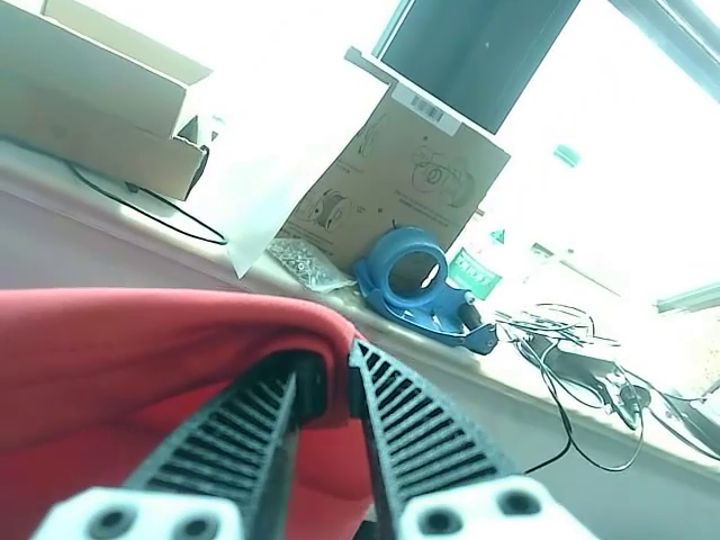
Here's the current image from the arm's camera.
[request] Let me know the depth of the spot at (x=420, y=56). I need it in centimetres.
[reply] 56.2 centimetres
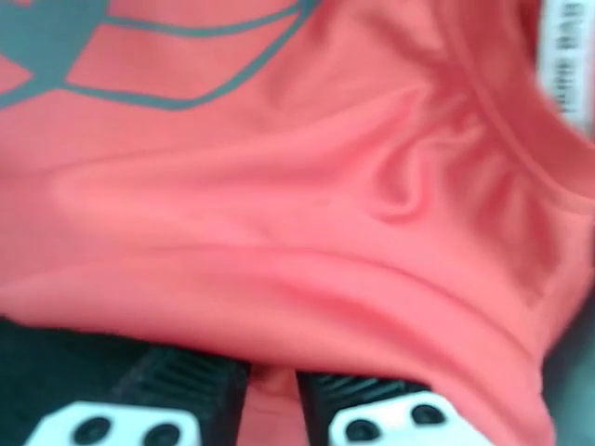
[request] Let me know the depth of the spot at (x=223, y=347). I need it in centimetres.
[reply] 9.9 centimetres
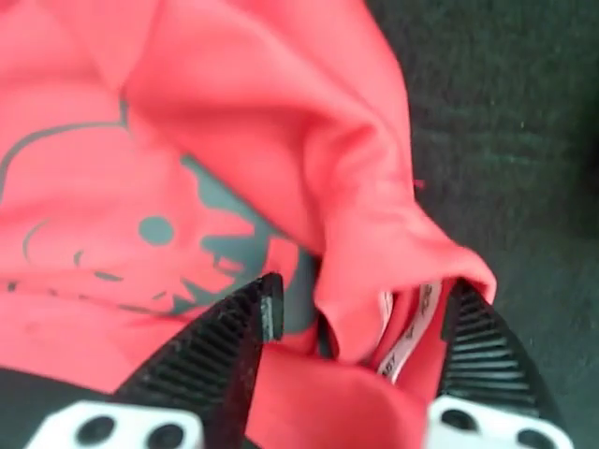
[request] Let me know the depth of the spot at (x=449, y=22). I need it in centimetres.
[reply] 10.9 centimetres
